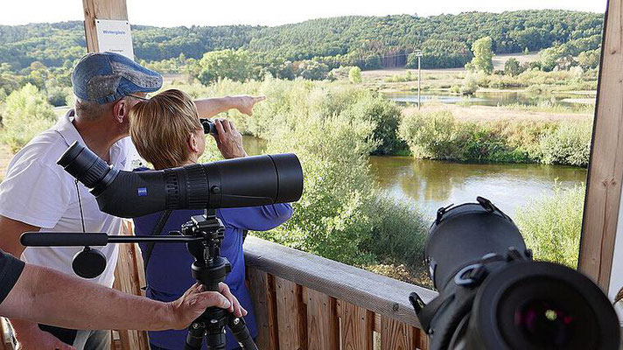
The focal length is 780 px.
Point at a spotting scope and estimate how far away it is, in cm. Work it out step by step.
Pixel: (186, 184)
Edges: (59, 163), (302, 184)
Size in the image = √((302 - 59)² + (184 - 163)²) = 244 px
Real size ≈ 38.0 cm
Distance from the camera = focal length · real size / size in the image = 780 · 38.0 / 244 = 121.5 cm
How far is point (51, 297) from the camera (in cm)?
125.7
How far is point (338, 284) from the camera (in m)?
1.438
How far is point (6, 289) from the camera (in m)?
1.237
